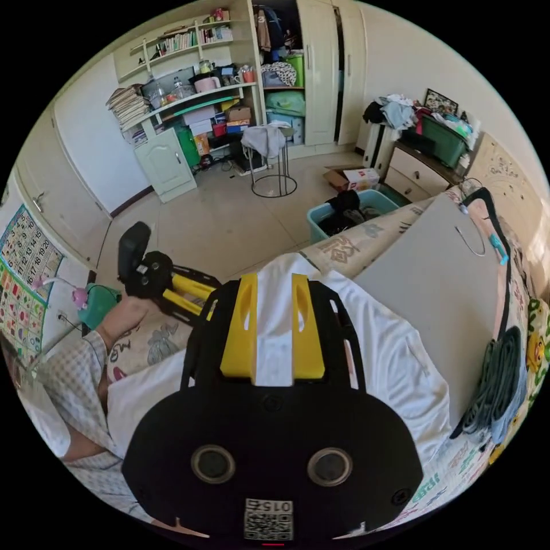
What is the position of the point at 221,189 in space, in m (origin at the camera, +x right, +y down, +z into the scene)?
(-0.573, -0.991, 1.627)

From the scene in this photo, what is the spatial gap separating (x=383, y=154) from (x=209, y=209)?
1934 mm

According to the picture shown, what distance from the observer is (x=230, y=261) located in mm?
1149

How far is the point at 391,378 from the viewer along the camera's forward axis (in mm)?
236

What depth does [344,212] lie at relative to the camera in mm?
815

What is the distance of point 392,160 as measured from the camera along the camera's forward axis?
107.4 centimetres

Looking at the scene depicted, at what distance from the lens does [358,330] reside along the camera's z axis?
29.1 centimetres

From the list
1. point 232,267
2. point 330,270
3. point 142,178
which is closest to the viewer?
point 330,270

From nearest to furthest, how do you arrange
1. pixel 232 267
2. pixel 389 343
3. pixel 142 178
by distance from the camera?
pixel 389 343, pixel 232 267, pixel 142 178

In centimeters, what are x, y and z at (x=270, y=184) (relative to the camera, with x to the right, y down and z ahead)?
(-2.3, -100.2, 158.7)

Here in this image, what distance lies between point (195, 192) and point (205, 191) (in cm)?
15.2

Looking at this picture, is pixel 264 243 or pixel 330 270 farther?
pixel 264 243

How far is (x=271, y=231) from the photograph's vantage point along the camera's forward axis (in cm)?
125.9

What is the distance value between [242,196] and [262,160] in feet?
2.162

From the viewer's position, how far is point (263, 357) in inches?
11.33

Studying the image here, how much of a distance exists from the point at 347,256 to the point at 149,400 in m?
0.588

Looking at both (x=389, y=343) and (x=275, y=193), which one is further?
(x=275, y=193)

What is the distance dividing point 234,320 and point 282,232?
4.018 ft

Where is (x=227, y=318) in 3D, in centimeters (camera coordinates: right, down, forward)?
(-2.3, 2.1, 8.2)

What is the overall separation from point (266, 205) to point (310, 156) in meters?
1.359

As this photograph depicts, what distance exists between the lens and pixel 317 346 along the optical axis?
0.222 ft

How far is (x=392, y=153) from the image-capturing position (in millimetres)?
1072
